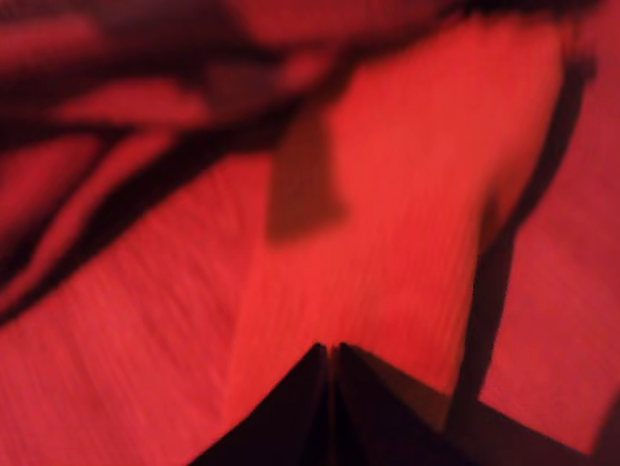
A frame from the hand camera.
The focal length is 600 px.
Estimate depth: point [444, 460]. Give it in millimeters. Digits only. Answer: 83
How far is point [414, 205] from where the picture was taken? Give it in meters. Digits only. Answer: 0.13
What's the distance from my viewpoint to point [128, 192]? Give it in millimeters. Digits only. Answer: 190
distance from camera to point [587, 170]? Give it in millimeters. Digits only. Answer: 138
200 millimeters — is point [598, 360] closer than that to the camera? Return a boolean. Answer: True
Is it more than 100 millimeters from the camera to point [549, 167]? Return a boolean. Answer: True
